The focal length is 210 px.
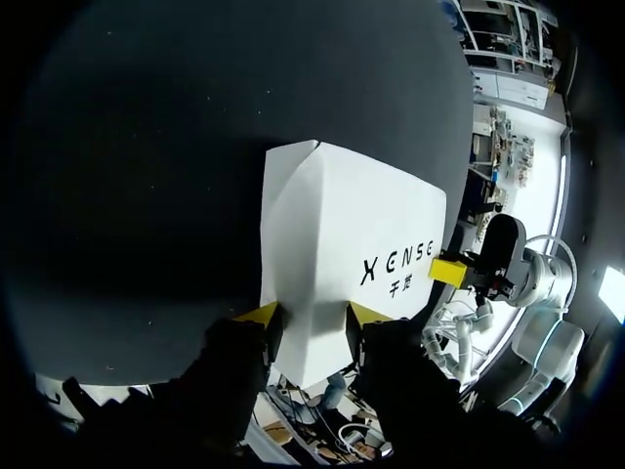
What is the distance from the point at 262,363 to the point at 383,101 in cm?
21.8

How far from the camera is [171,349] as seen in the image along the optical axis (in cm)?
10.5

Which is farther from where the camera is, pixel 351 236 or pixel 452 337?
pixel 452 337

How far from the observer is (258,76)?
91mm

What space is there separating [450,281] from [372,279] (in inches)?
4.90

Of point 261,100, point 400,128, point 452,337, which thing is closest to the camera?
point 261,100

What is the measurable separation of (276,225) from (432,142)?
0.28 meters

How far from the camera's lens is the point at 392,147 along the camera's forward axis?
191mm

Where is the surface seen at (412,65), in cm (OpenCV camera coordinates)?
(12.3, -20.5, 17.5)

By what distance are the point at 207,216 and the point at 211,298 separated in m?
0.06

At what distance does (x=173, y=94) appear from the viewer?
0.220ft

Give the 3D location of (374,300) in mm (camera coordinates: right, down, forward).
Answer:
(41, 48, 130)

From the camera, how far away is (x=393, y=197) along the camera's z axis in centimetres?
12.4

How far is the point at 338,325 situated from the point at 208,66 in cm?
16.2

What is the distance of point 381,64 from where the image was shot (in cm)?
14.5

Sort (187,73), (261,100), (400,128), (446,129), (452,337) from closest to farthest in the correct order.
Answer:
(187,73), (261,100), (400,128), (446,129), (452,337)

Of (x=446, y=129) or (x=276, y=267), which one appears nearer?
(x=276, y=267)

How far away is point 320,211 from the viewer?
0.298ft

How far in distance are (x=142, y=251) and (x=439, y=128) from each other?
0.40 m

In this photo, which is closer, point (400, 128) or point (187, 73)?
point (187, 73)

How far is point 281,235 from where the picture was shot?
0.10 metres

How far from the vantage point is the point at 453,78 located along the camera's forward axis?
0.917 feet

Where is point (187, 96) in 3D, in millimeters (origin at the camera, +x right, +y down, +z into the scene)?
(-64, -67, 72)
